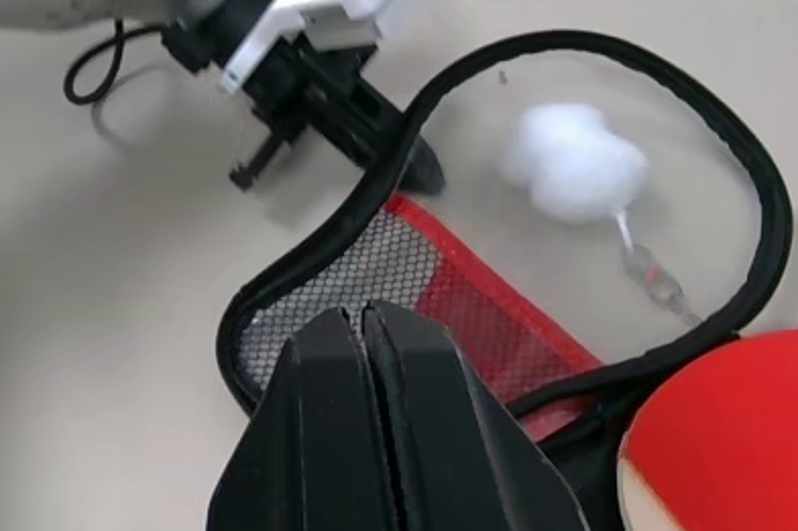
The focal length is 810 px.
**What's the end-to-end length of the white pom-pom in centimeters?**
6.6cm

**Estimate the white pom-pom's real width, not how big it looks in the image. I need it in centimeters.**
4.7cm

